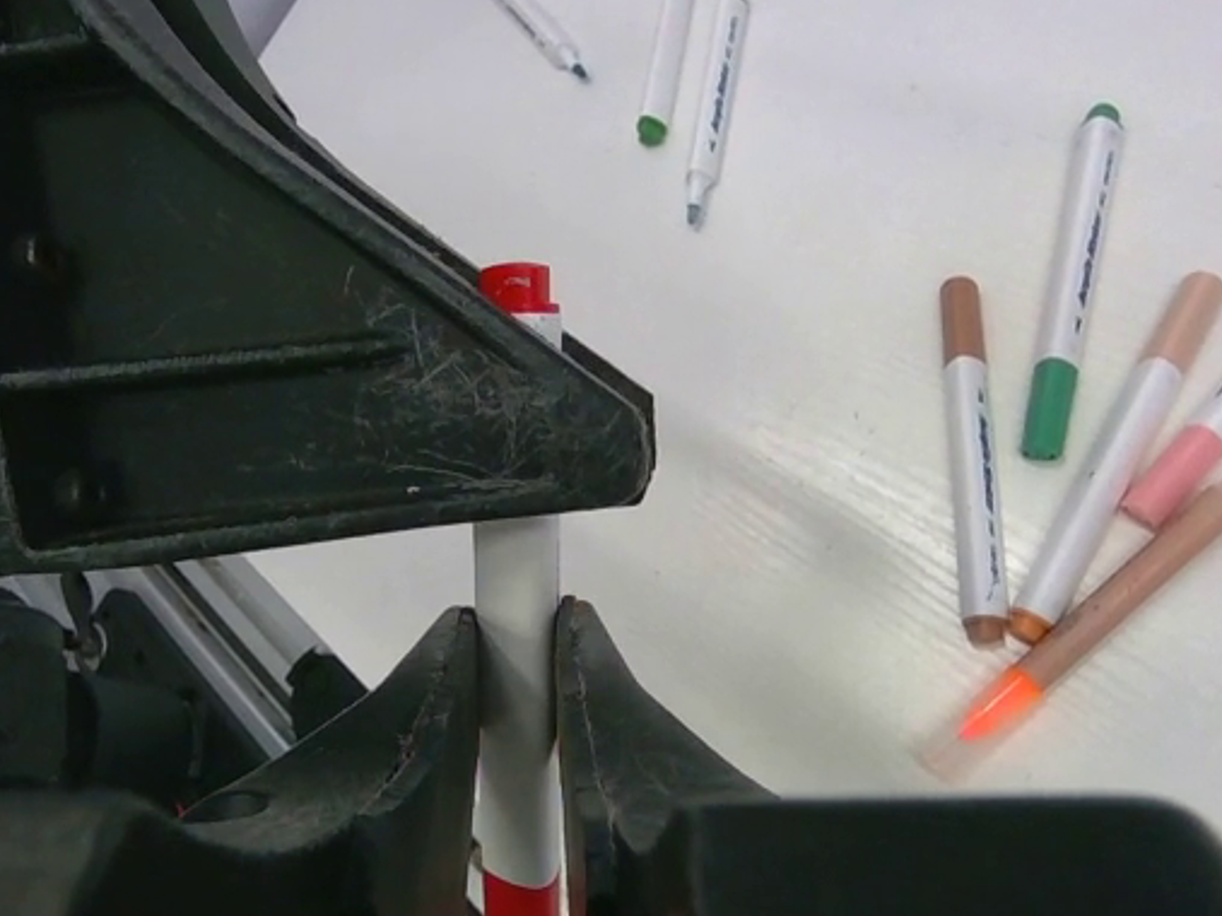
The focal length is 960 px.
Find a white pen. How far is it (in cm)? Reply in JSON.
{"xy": [719, 95], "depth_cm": 40.0}
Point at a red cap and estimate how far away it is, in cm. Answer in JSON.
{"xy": [514, 283], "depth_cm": 13.2}
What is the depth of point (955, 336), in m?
0.315
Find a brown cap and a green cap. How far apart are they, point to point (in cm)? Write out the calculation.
Brown cap: pixel (960, 292), depth ~ 31.9 cm
Green cap: pixel (1056, 377), depth ~ 29.4 cm
Difference in the image plane ~ 3.7 cm
Depth difference = 31.9 - 29.4 = 2.5 cm
Distance = sqrt(difference in the image plane**2 + depth difference**2) = sqrt(3.7**2 + 2.5**2) = 4.5 cm
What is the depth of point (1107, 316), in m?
0.299
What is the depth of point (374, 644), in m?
0.408
